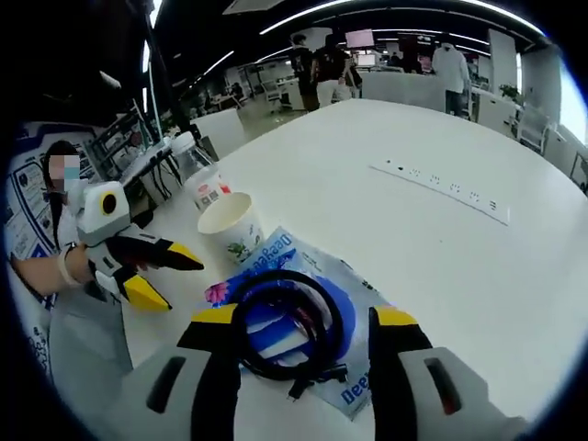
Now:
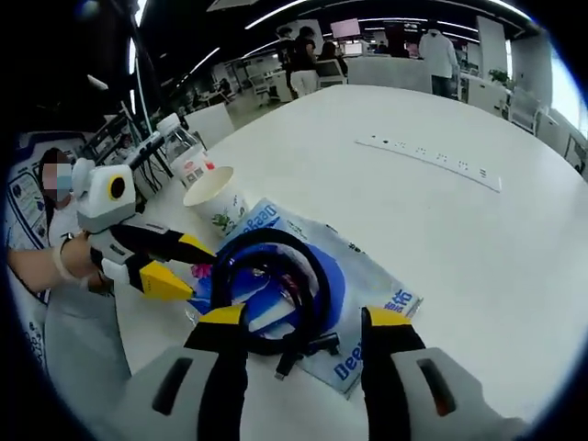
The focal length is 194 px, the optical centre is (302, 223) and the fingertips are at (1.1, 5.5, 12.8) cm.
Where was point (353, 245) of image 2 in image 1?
[366, 283]
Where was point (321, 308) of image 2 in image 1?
[333, 340]
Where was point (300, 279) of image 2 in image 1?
[315, 313]
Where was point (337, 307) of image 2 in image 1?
[348, 339]
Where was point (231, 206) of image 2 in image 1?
[247, 235]
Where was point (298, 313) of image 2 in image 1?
[311, 344]
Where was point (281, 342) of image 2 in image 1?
[295, 369]
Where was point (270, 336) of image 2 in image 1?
[284, 364]
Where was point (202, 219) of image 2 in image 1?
[217, 245]
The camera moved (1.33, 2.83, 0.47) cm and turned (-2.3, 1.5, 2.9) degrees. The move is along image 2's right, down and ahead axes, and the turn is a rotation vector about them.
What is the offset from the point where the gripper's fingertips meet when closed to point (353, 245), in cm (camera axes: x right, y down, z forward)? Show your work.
Same point in image 1: (366, 283)
Lens distortion: too large to triangulate
Depth by eye ~ 18.4 cm
Right of the camera = (x - centre x) * depth / focal length = (353 - 302) * 18.4 / 194 = 4.8 cm
Down from the camera = (y - centre y) * depth / focal length = (245 - 223) * 18.4 / 194 = 2.1 cm
From the fingertips = (right, down, depth) - fingertips = (4.8, 2.1, 18.4) - (1.1, 5.5, 12.8) = (3.7, -3.4, 5.6) cm
Between the fingers? no
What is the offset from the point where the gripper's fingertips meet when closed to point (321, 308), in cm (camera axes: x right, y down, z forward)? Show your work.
Same point in image 1: (333, 340)
Lens distortion: too large to triangulate
Depth by eye ~ 14.7 cm
Right of the camera ~ 1.5 cm
Down from the camera ~ 6.9 cm
From the fingertips = (right, down, depth) - fingertips = (1.5, 6.9, 14.7) - (1.1, 5.5, 12.8) = (0.4, 1.4, 1.9) cm
Between the fingers? no
